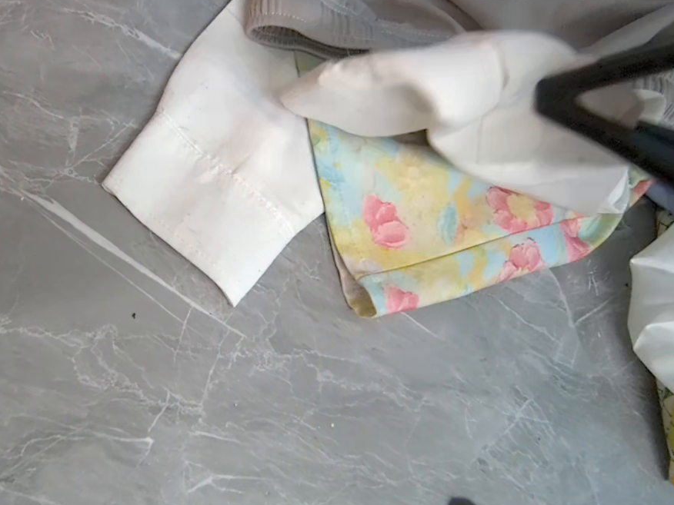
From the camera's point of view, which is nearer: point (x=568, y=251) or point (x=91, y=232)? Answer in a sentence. Of point (x=91, y=232) and point (x=568, y=251), the one nearer the lens is point (x=91, y=232).
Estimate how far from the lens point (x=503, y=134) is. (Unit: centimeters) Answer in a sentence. The estimated depth of point (x=503, y=134) from the camera is 29.1 centimetres.
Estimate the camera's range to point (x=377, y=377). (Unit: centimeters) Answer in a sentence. The estimated depth of point (x=377, y=377) from the camera is 31.1 centimetres.
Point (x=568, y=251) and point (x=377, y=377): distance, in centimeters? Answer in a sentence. Point (x=377, y=377) lies at a distance from point (x=568, y=251) of about 16.7 centimetres.
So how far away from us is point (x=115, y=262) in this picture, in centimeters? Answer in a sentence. Point (x=115, y=262) sits 24.5 centimetres from the camera.
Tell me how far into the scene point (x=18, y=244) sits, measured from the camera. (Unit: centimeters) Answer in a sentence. Measured from the camera, point (x=18, y=244) is 22.2 centimetres away.
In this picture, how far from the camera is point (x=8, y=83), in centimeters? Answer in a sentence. Relative to the camera, point (x=8, y=83) sits at a depth of 23.8 centimetres.
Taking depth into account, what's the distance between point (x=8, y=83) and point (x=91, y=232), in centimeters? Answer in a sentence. The 3D distance between point (x=8, y=83) and point (x=91, y=232) comes to 9.0 centimetres.
